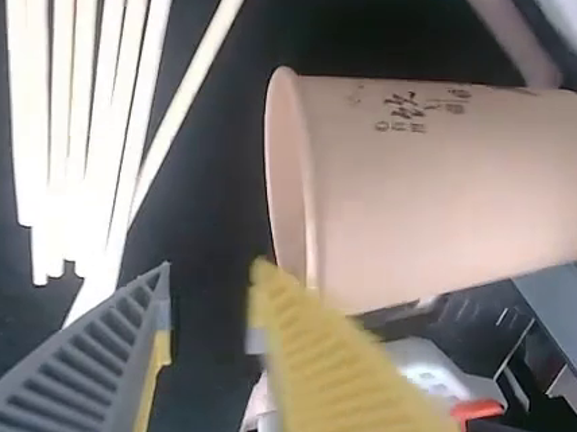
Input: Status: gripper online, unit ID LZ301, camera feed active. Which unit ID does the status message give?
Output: LZ301
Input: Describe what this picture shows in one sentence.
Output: A gripper with ridged grey and yellow fingers is open over a dark surface, with a pale paper cup lying on its side and several thin, light-coloured sticks nearby.
Input: What's the z-distance of the spot at x=54, y=234 from the camera?
Output: Close to 21.7 centimeters.
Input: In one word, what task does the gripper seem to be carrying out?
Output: Grasping
Input: Given the spot at x=457, y=341 and the paper cup @ x=445, y=187, return the one farther from the camera.
Output: The spot at x=457, y=341 is further.
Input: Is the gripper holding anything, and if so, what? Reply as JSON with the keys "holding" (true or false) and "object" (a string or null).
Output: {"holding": false, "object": null}
